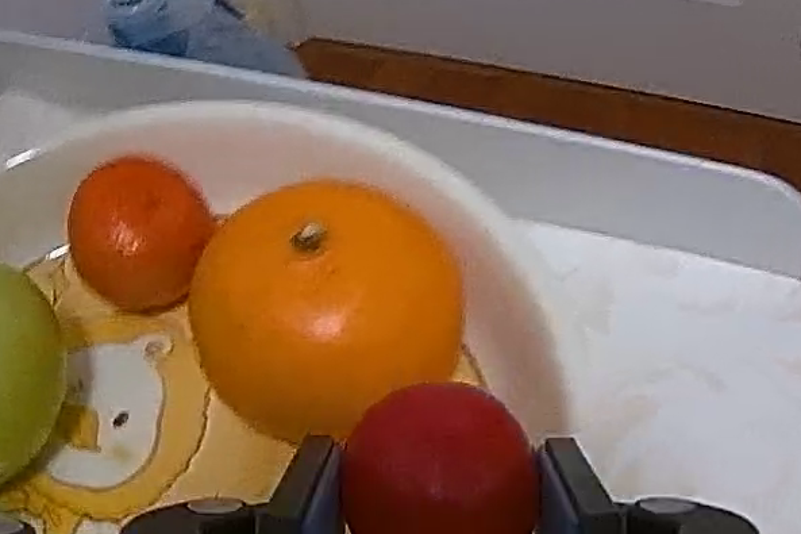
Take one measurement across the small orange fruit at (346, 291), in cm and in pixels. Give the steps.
Actual span: about 5.7 cm
Edge pixels: (205, 371), (439, 239)
Span in pixels = sqrt((439 - 205)^2 + (371 - 239)^2) = 269 px
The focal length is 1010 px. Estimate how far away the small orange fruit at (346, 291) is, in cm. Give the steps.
Distance from the camera = focal length * actual span / span in pixels = 1010 * 5.7 / 269 = 21.4 cm
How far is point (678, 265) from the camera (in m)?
0.25
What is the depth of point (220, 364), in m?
0.21
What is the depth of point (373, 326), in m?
0.20
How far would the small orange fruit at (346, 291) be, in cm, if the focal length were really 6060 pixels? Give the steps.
Distance from the camera = focal length * actual span / span in pixels = 6060 * 5.7 / 269 = 128.4 cm
